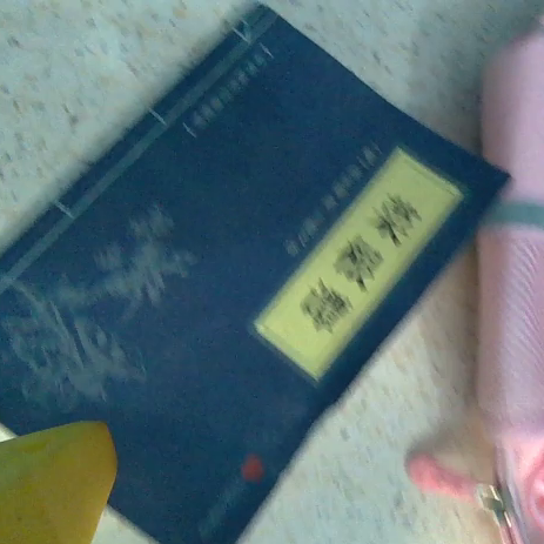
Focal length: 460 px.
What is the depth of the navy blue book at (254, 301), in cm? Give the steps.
True span: about 12.8 cm
Opposite edges: (86, 172), (354, 378)
Span in pixels = sqrt((354 - 86)^2 + (378 - 172)^2) = 338 px
Distance = focal length * true span / span in pixels = 460 * 12.8 / 338 = 17.4 cm
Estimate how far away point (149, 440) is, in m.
0.160
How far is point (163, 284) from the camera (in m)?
0.169
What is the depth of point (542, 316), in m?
0.184
